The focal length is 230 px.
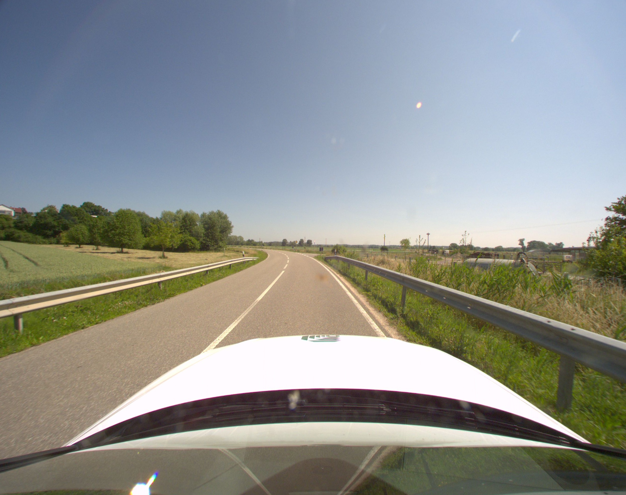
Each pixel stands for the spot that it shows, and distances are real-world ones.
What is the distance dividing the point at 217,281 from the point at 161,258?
3588 cm

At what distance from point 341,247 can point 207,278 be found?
27993mm

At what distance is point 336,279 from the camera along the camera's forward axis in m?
10.7

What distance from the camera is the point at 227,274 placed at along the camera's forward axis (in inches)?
537

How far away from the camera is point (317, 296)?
23.4 feet

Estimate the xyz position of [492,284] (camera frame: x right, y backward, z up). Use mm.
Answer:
(4076, -5460, -875)

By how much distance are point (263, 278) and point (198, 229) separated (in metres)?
68.1

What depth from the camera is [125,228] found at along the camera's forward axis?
5132 centimetres

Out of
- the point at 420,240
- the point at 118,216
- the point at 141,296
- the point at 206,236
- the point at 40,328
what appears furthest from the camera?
the point at 206,236

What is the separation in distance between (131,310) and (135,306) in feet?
0.84

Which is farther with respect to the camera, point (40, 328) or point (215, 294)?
point (215, 294)

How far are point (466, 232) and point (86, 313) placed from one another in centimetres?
2052

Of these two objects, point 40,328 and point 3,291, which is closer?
point 40,328

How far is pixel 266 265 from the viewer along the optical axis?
19.6m

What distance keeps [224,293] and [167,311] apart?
230cm

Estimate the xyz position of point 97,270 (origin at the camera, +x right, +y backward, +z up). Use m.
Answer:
(-14.93, -15.94, -1.65)

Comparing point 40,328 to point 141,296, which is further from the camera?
point 141,296

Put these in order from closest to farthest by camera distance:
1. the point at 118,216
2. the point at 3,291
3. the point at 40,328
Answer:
the point at 40,328
the point at 3,291
the point at 118,216

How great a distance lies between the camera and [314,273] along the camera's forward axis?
1286cm

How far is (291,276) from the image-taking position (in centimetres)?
1222

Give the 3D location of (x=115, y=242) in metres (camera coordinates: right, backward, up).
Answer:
(-43.37, -50.33, 0.71)

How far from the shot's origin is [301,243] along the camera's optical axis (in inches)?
2211

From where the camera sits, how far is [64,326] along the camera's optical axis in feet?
15.5
